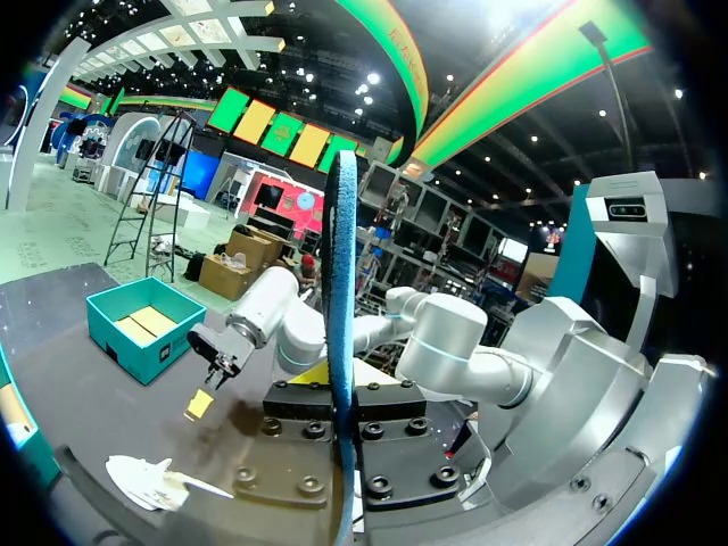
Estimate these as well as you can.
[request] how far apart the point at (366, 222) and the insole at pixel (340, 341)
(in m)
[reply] 2.586 m
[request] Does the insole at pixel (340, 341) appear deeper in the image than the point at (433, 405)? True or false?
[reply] false
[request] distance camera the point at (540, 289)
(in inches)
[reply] 215.0 in
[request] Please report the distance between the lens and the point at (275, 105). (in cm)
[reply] 614.6 cm
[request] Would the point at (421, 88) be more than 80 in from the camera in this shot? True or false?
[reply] true
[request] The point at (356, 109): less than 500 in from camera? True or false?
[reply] true
